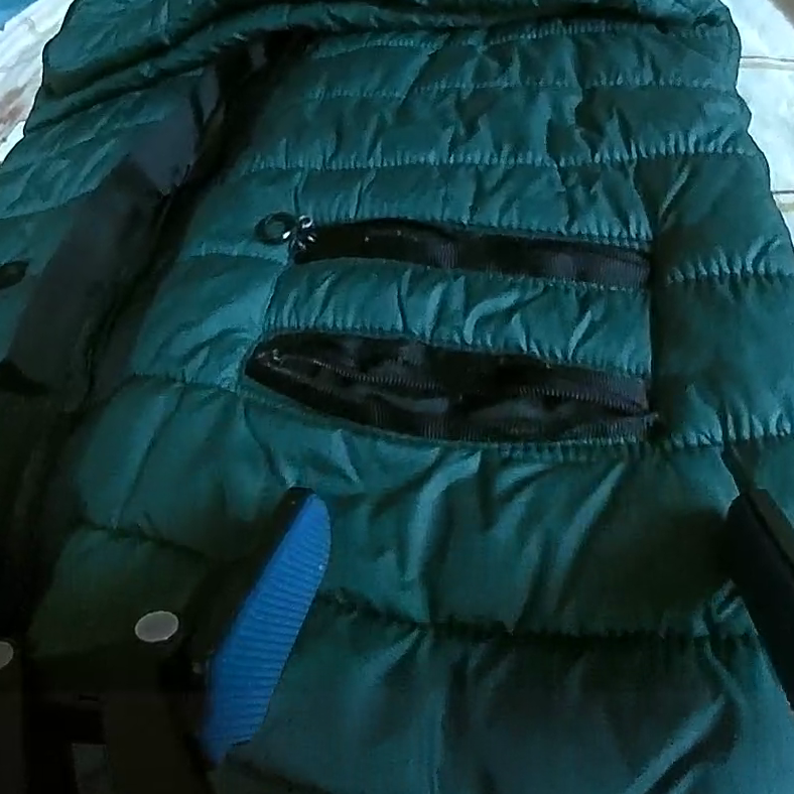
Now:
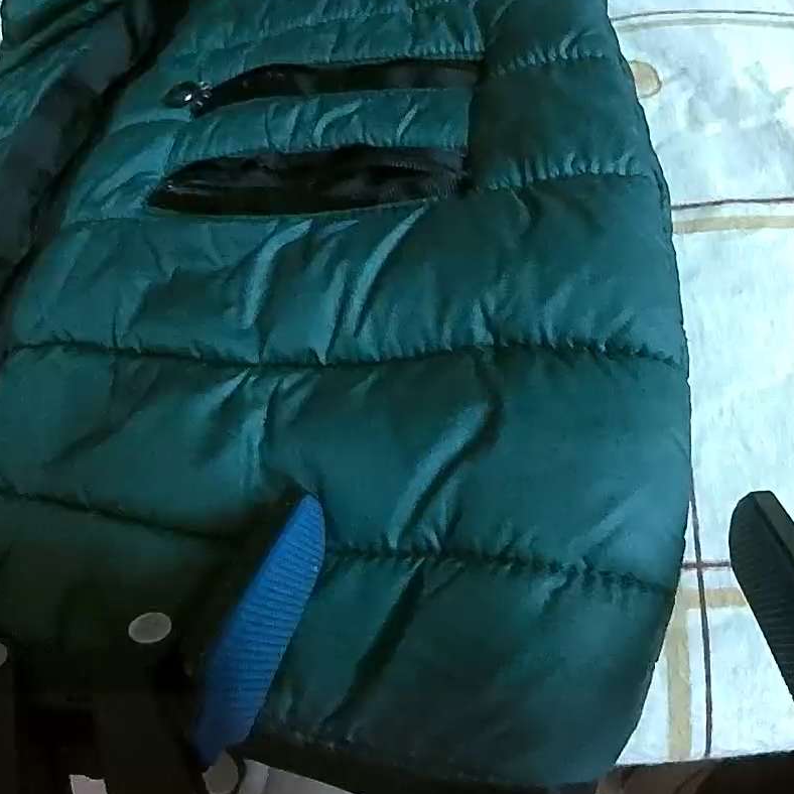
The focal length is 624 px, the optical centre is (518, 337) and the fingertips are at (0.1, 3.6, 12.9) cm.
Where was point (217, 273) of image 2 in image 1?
[357, 497]
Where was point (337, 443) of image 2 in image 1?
[546, 737]
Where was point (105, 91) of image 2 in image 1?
[171, 192]
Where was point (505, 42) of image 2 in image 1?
[680, 237]
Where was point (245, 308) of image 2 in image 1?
[407, 556]
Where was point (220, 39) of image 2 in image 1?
[317, 158]
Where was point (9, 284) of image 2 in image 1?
[66, 428]
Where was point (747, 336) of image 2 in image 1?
out of view
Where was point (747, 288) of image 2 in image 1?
out of view
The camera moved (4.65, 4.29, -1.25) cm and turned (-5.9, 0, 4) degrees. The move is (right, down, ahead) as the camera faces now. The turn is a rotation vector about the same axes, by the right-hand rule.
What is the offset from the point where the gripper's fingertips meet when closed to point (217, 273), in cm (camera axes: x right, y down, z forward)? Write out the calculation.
Match in image 1: (357, 497)
Lens distortion: too large to triangulate
Depth by eye: about 15.1 cm
Right of the camera: about -8.0 cm
Down from the camera: about -1.7 cm
From the fingertips = (right, down, depth) - fingertips = (-8.0, -1.7, 15.1) - (0.1, 3.6, 12.9) = (-8.1, -5.3, 2.2) cm
Is that point where the fingertips would close? no
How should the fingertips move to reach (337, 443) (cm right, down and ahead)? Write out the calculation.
Match in image 1: (546, 737)
Lens distortion: large, but it mostly cancels out here
With the camera's turn undone = (546, 737) rotated by (5.9, 0, -4) degrees = (568, 649)
Shift in x = 568 - 337 = 231 px
Pixels from centre = 568 - 518 = 50 px
Depth = (focal length * move right - pixels from centre * move ahead) / shift = (624 * 4.65 - 50 * (-1.25)) / 231 = (2901.6 - (-62.5)) / 231 = 2964.1 / 231 = 12.8 cm
Right of the camera: about -3.9 cm
Down from the camera: about 2.3 cm
From the fingertips = (right, down, depth) - fingertips = (-3.9, 2.3, 12.8) - (0.1, 3.6, 12.9) = (-4.0, -1.3, -0.1) cm
Is that point where the fingertips would close? maybe
